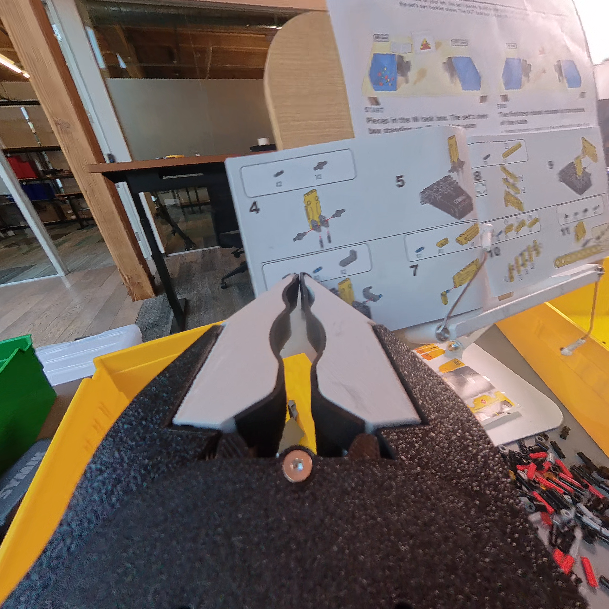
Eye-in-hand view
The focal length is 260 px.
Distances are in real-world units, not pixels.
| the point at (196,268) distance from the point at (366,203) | 304.7 centimetres |
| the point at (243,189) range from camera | 15.5 centimetres |
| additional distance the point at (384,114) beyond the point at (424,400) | 10.8 centimetres |
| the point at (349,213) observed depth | 16.4 centimetres |
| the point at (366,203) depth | 16.5 centimetres |
